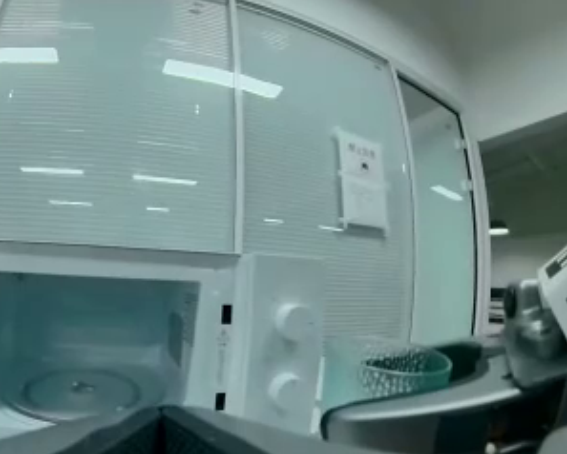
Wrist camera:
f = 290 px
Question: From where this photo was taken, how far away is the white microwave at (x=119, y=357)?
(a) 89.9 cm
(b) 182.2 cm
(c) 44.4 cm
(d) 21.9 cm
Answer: (c)

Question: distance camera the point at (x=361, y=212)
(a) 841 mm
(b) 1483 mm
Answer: (b)

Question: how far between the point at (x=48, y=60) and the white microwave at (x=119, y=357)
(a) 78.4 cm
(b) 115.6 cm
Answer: (b)

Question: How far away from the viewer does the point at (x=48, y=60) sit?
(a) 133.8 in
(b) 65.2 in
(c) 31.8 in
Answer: (c)

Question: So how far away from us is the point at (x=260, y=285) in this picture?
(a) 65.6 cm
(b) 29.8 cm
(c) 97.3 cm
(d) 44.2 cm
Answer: (b)

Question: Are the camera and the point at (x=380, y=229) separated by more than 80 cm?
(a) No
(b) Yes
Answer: (b)

